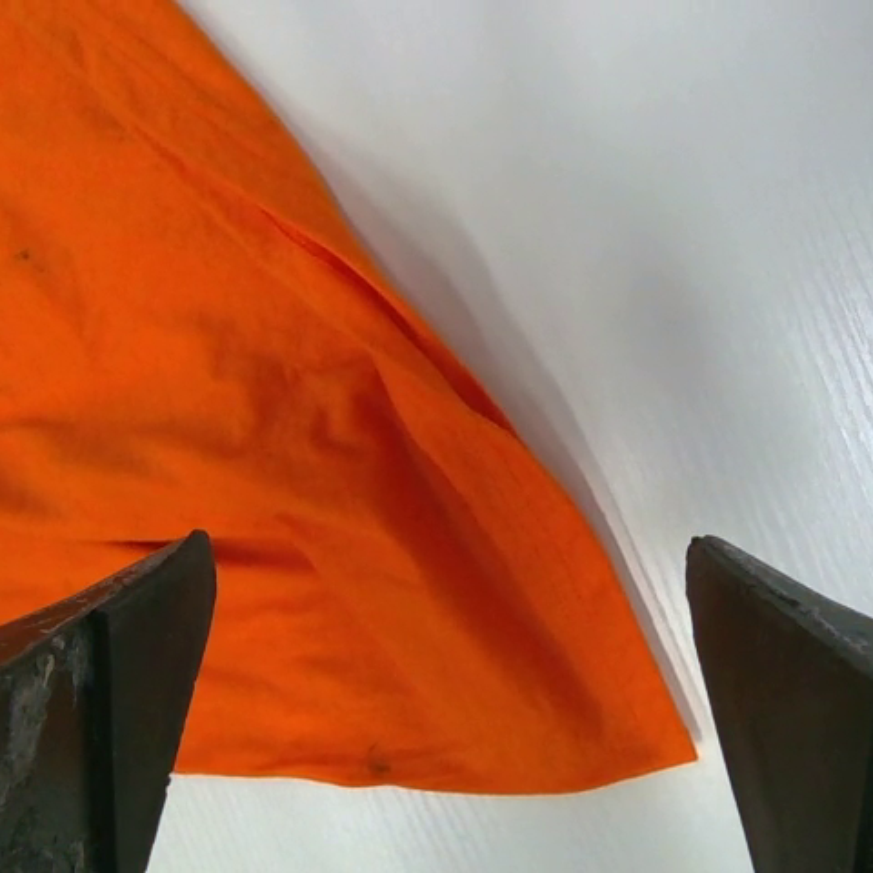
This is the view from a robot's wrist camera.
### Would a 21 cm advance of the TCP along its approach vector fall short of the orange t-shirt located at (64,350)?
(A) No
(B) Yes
A

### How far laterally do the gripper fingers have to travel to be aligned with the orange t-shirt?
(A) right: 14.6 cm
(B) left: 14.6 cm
B

